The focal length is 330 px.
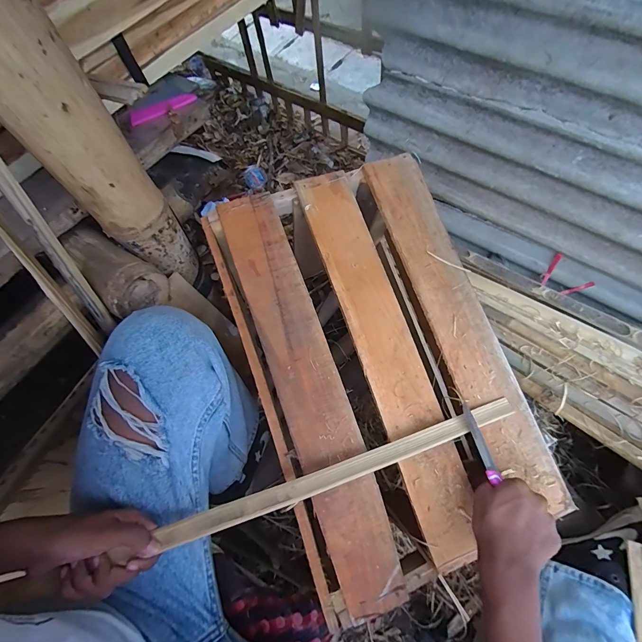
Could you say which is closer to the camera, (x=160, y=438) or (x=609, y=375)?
(x=160, y=438)

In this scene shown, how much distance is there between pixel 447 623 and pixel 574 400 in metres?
0.502

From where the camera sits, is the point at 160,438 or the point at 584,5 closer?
the point at 160,438

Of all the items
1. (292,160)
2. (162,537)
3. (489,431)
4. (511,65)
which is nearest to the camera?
(162,537)

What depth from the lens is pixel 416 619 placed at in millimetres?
676

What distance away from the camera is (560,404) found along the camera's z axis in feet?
2.102

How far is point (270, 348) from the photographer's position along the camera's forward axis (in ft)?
1.518

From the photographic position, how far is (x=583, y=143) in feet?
1.994

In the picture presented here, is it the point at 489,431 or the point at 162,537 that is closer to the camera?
the point at 162,537

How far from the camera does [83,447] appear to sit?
365 mm

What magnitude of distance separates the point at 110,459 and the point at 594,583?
2.151ft

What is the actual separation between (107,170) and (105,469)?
321 millimetres

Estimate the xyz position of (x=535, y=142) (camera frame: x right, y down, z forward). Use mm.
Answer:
(421, -351, 657)

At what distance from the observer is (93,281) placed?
0.416 m

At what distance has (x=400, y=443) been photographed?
0.430 meters

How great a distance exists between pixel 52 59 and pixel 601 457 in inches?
43.96

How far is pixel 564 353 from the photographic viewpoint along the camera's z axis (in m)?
0.643

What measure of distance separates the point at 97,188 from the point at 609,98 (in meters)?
0.780

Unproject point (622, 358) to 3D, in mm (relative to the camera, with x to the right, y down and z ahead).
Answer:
(583, 72, 645)

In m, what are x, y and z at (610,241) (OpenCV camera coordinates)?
(0.599, -0.165, 0.691)

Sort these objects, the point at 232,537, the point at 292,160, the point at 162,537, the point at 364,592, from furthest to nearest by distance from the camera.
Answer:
the point at 292,160
the point at 232,537
the point at 364,592
the point at 162,537

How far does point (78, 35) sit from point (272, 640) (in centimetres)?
79.7

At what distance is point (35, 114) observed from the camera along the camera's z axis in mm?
281
